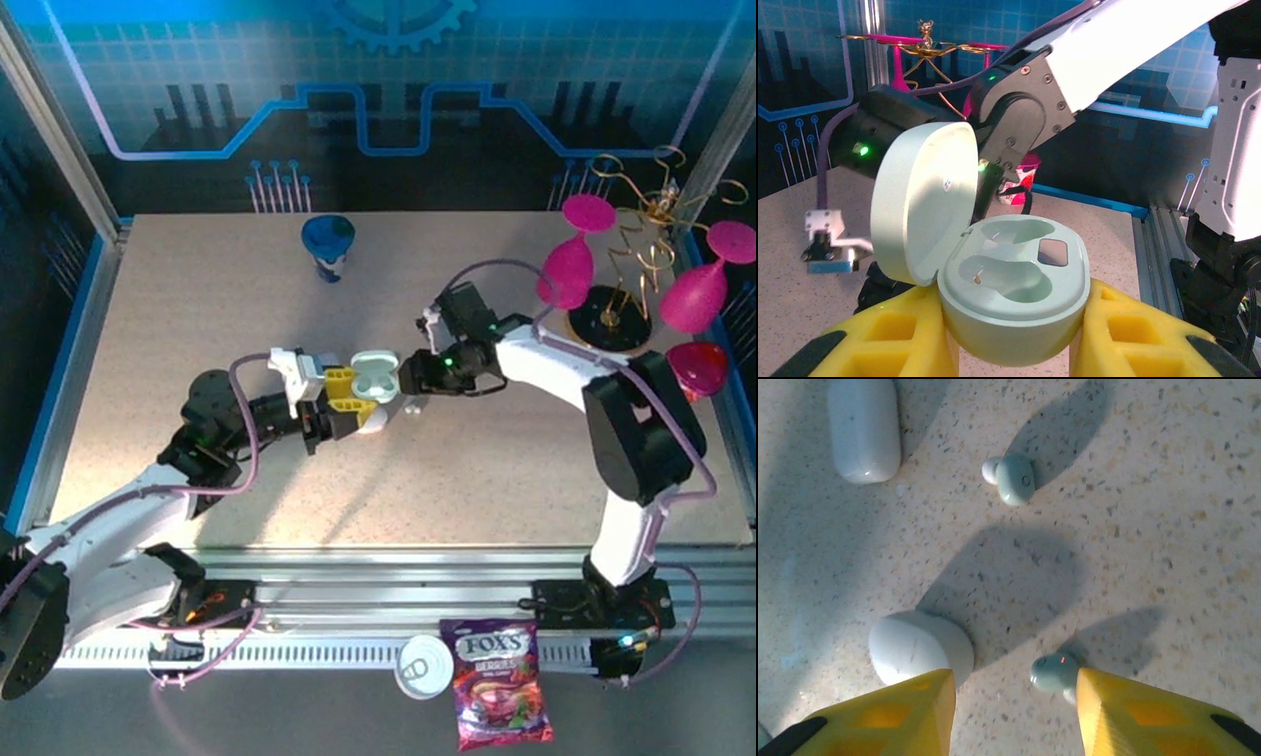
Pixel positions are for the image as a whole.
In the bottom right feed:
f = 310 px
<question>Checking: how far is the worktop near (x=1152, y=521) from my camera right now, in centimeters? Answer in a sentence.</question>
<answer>The distance from the camera to the worktop near (x=1152, y=521) is 11.3 cm.</answer>
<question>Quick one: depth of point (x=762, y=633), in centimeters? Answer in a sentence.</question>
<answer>From the viewpoint of this photo, point (x=762, y=633) is 29.3 cm away.</answer>
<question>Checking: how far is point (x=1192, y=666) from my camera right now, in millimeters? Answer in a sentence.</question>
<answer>From the viewpoint of this photo, point (x=1192, y=666) is 113 mm away.</answer>
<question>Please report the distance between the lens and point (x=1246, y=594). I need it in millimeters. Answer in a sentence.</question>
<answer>In camera coordinates, point (x=1246, y=594) has a depth of 102 mm.</answer>
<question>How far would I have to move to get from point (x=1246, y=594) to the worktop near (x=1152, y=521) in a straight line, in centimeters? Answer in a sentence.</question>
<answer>Point (x=1246, y=594) and the worktop near (x=1152, y=521) are 3.9 cm apart.</answer>
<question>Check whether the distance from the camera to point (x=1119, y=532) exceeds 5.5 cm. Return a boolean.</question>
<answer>True</answer>
